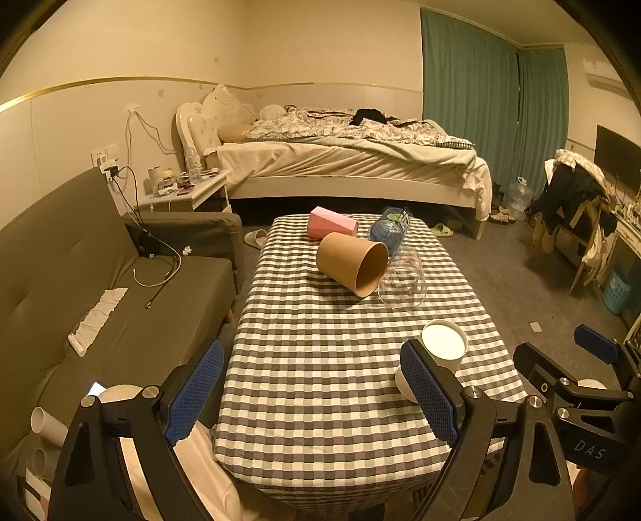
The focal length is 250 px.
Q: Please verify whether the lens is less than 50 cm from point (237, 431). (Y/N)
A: Y
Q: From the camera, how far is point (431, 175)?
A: Around 136 cm
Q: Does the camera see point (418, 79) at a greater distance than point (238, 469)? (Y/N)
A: Y
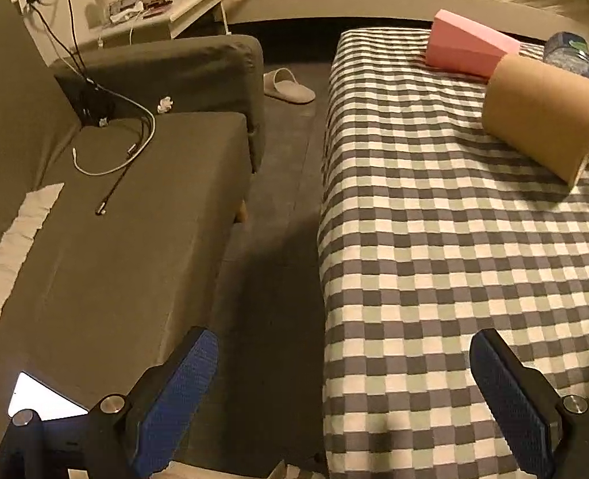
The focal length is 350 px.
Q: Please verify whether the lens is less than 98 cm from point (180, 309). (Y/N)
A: Y
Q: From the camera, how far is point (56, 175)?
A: Around 66 cm
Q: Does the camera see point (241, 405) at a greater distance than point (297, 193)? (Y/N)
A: N
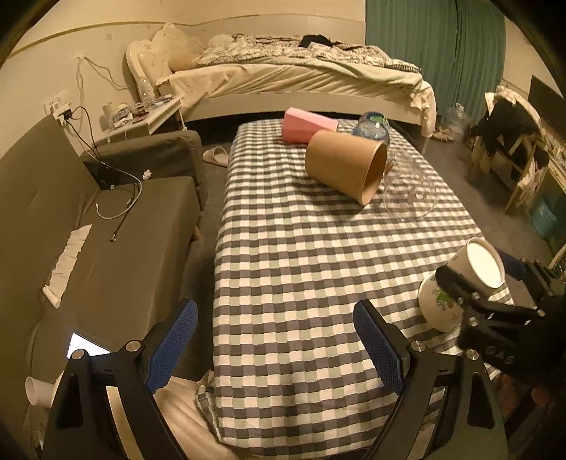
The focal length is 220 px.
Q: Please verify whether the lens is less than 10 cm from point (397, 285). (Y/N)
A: N
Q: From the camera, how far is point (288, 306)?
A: Around 20 cm
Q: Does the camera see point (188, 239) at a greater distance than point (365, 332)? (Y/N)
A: Y
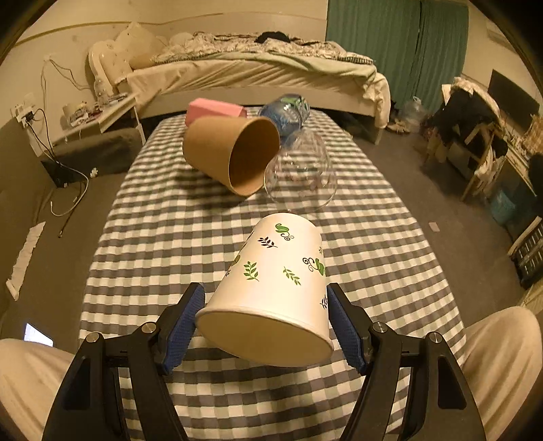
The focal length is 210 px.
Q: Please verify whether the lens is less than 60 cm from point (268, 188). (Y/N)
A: Y
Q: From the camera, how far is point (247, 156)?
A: Around 25 cm
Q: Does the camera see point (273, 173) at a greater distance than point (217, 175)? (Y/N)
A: Y
